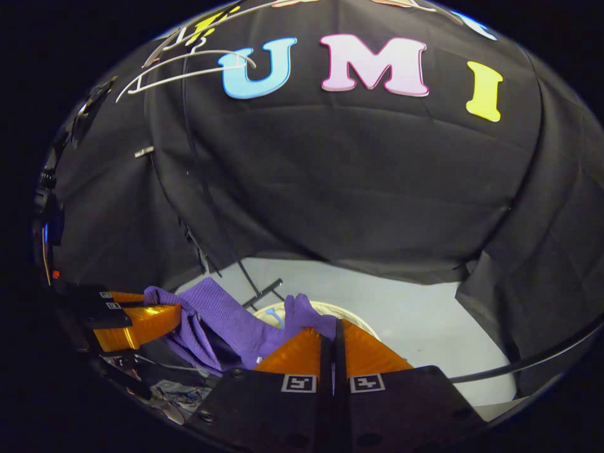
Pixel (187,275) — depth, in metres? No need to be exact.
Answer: I'd say 1.26 metres.
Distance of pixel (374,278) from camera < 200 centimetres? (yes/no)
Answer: Yes.
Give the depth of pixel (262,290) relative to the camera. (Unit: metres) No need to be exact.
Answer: Around 1.05 metres.
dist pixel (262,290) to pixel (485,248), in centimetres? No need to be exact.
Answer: 124 centimetres or so.
